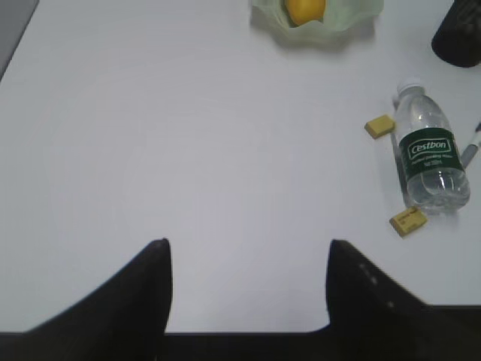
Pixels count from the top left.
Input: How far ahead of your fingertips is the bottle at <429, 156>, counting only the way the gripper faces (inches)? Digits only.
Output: 10.7
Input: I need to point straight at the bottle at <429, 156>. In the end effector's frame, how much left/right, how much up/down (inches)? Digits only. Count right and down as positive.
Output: 7.7, 2.3
